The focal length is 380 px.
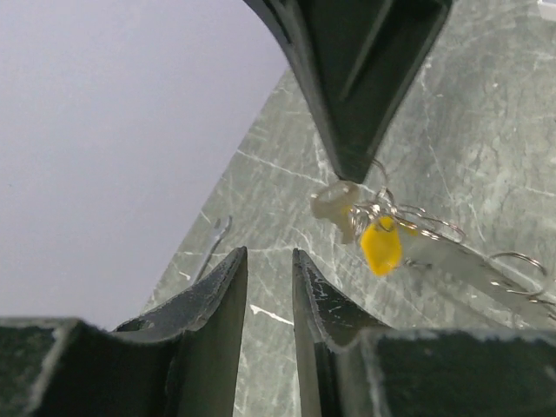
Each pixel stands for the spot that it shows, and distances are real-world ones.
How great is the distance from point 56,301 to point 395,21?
25.57 inches

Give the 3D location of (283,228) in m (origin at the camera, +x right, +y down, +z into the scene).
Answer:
(0.009, 0.030, 0.543)

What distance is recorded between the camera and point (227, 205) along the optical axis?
2.268 feet

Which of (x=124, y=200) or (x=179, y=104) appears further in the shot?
(x=179, y=104)

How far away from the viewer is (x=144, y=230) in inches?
27.10

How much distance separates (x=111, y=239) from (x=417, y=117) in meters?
0.528

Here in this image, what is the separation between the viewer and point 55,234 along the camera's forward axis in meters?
0.598

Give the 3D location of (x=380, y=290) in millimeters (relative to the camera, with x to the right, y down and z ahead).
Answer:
(106, 85, 384)

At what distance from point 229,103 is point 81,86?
0.915ft

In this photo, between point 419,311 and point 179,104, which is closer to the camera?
point 419,311

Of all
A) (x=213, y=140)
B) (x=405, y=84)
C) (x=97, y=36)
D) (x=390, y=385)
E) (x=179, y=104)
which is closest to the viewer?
(x=390, y=385)

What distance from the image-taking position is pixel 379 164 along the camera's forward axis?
1.556 feet

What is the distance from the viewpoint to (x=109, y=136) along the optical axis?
2.089 ft

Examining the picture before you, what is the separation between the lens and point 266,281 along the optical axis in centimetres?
50.7

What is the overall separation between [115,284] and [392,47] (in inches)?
25.21

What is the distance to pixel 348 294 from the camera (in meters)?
0.408

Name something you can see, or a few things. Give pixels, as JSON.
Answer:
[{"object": "keyring", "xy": [517, 265]}]

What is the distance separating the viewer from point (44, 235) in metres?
0.589
